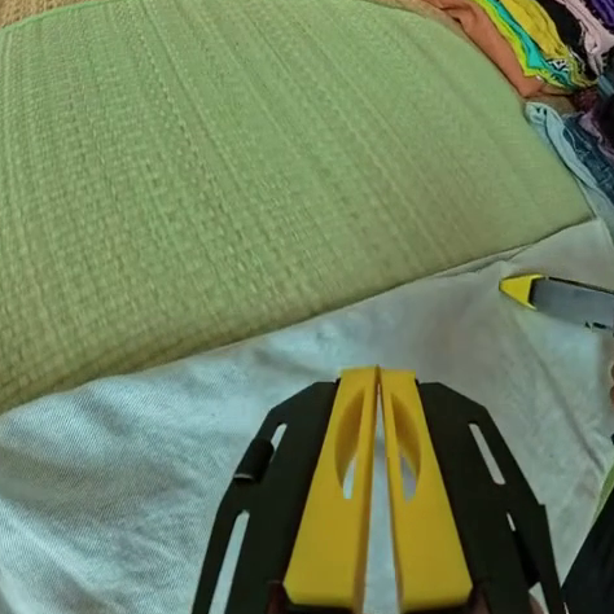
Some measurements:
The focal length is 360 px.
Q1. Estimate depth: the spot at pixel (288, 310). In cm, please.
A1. 33.9

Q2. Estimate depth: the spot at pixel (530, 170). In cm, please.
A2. 61.8

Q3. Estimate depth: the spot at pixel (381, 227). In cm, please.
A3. 41.5

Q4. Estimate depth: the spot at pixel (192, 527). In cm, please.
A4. 22.8

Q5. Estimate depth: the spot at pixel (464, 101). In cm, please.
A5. 62.5

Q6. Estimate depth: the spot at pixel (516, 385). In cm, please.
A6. 38.1

